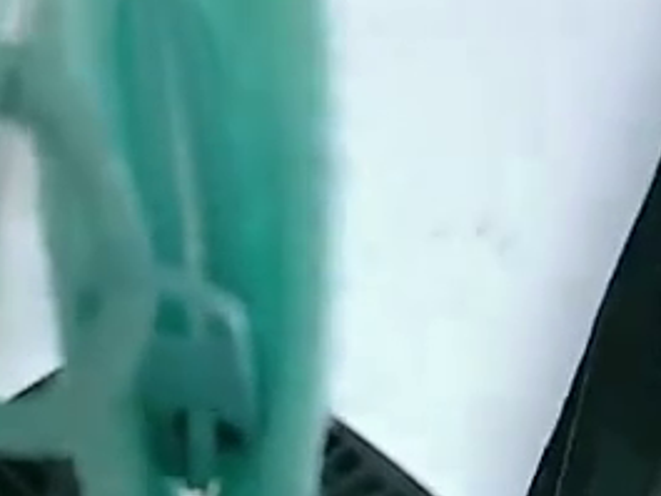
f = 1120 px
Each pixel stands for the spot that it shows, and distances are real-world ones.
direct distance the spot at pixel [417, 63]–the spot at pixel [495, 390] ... 16.4 centimetres
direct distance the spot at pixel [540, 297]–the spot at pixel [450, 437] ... 7.2 centimetres
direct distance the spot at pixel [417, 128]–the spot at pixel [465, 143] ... 2.9 centimetres
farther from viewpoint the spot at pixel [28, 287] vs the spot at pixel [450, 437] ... the spot at pixel [450, 437]
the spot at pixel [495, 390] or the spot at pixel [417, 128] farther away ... the spot at pixel [495, 390]
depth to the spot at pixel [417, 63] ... 38.9 centimetres
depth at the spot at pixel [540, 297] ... 49.3 centimetres
